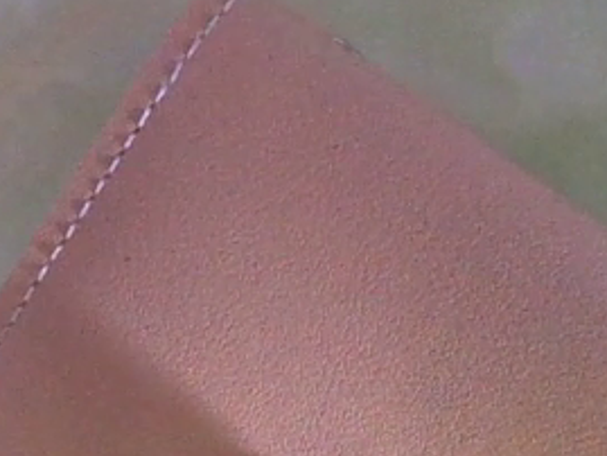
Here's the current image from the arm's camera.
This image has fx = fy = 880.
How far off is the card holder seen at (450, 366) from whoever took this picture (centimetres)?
9.3 cm
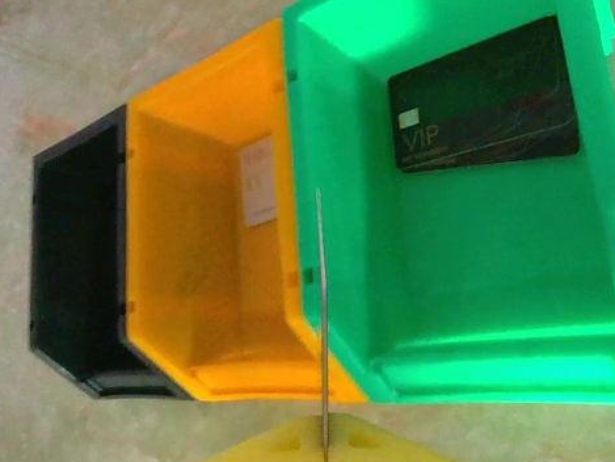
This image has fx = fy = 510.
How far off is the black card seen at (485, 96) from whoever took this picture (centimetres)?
24.4 cm
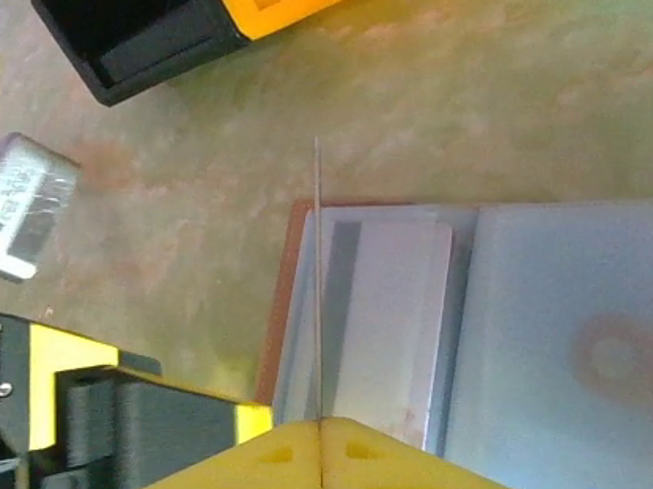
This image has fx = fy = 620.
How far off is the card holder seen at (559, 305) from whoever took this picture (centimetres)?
16.8 cm
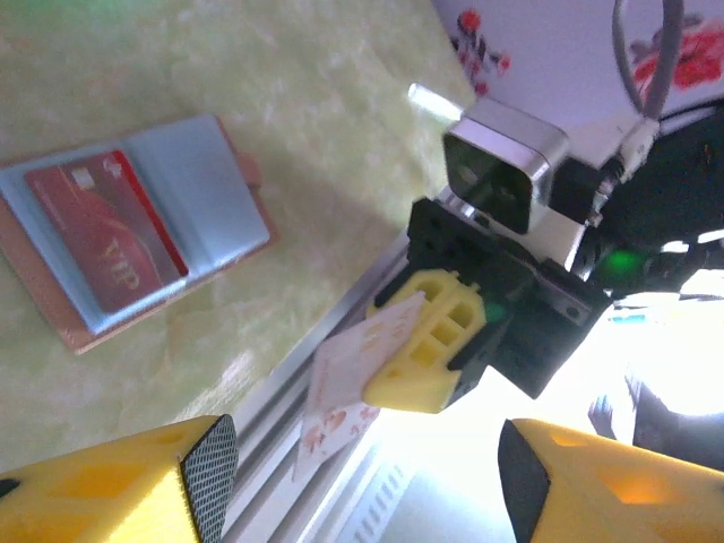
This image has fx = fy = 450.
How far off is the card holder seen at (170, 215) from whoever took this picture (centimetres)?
27.9 cm
